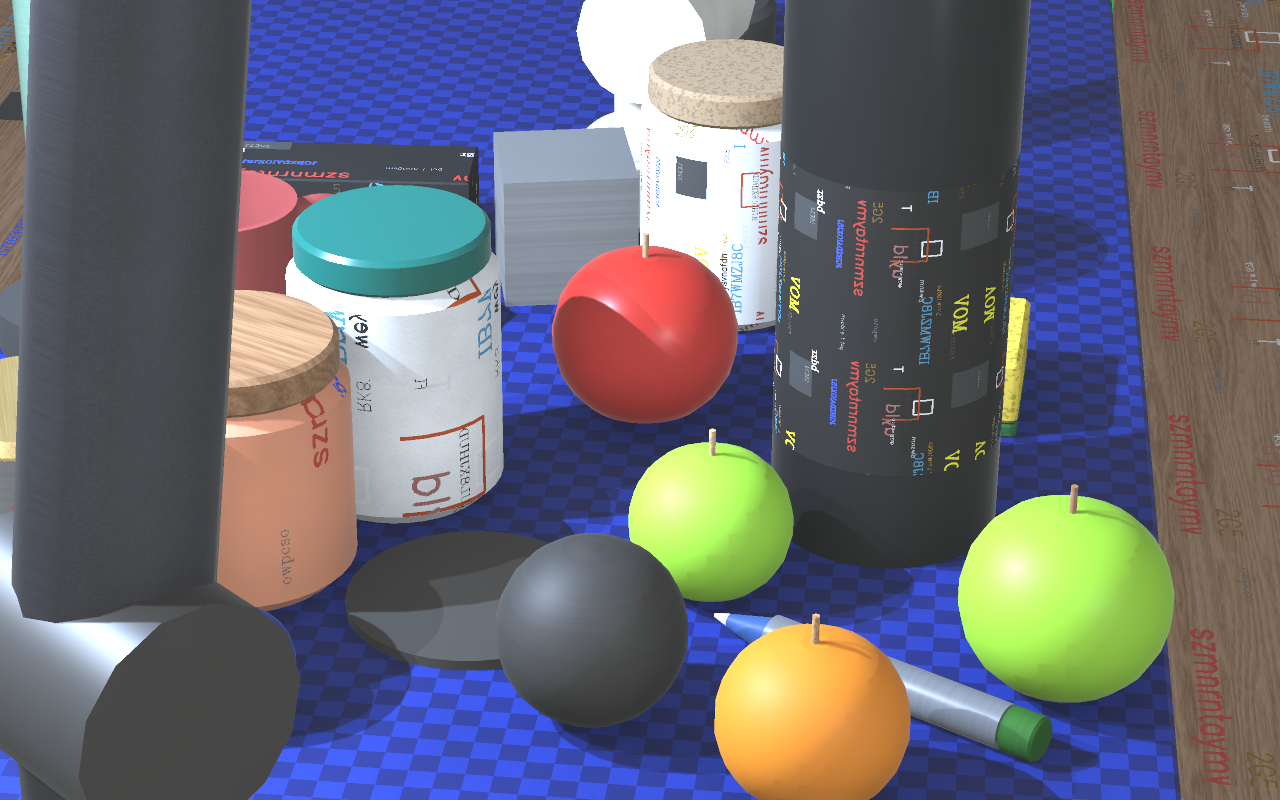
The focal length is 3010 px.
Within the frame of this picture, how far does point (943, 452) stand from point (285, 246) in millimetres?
300

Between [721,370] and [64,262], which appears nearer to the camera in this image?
[64,262]

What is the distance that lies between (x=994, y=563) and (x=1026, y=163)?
0.497 metres

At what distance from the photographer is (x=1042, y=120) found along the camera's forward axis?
154.5cm

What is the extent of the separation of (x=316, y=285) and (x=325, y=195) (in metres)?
0.156

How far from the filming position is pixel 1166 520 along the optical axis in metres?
2.479

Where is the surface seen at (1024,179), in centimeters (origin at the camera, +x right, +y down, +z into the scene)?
(18.9, -10.8, 147.6)

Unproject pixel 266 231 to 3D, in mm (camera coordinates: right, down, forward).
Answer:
(-153, -69, 1235)

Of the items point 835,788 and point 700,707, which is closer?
point 835,788

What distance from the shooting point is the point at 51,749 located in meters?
0.808

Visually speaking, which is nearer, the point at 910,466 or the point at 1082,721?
the point at 1082,721

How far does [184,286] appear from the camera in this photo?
2.568ft

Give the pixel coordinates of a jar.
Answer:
[717, 165]

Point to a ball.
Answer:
(591,630)

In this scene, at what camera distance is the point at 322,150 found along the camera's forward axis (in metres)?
1.398

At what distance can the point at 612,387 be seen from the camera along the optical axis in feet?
3.974

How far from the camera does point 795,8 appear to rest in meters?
1.069

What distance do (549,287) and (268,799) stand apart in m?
0.394

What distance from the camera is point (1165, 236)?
2.988 metres
